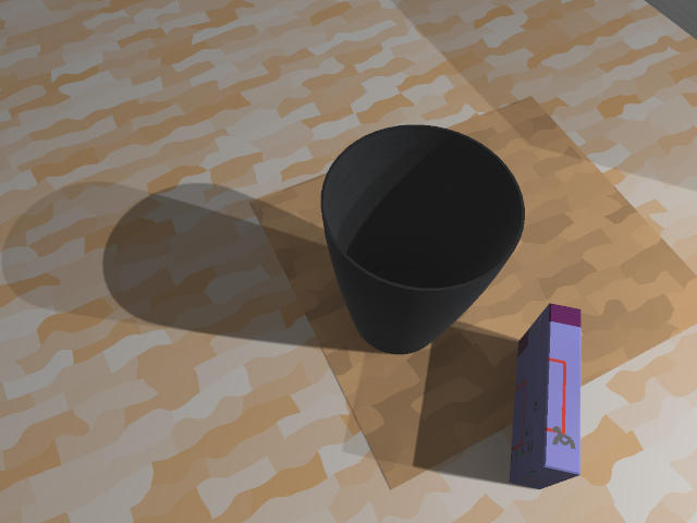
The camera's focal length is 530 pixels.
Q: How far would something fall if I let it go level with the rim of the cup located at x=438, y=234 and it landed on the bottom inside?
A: 4.7 inches
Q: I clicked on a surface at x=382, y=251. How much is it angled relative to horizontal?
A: 80°
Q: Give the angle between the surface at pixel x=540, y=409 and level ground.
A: 89°
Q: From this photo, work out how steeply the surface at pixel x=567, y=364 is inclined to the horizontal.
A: 0°
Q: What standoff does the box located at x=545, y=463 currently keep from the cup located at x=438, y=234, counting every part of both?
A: 1.6 inches
